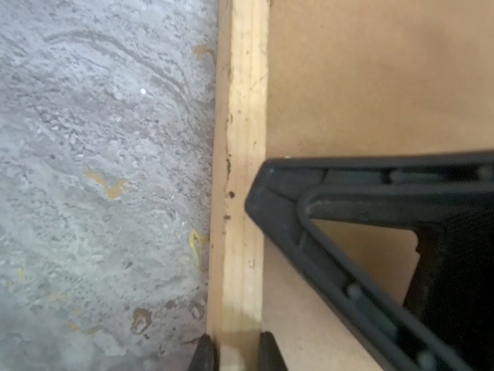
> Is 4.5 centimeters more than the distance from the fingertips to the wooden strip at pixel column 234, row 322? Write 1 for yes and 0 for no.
1
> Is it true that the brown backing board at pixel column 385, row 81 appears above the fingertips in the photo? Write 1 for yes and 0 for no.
1
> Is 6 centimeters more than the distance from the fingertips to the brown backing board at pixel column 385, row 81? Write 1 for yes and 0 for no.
0
